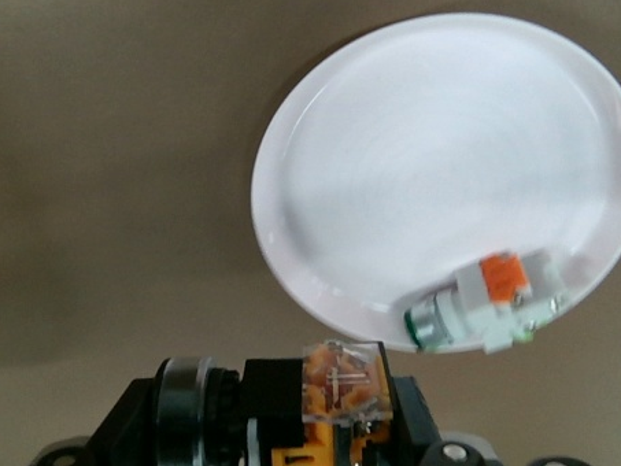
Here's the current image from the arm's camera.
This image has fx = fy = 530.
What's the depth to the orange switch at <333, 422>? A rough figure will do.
About 13 centimeters from the camera.

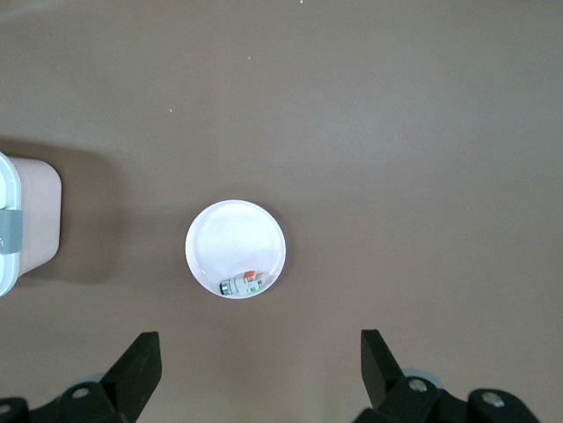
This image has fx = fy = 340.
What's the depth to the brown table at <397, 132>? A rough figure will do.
About 60 centimeters from the camera.

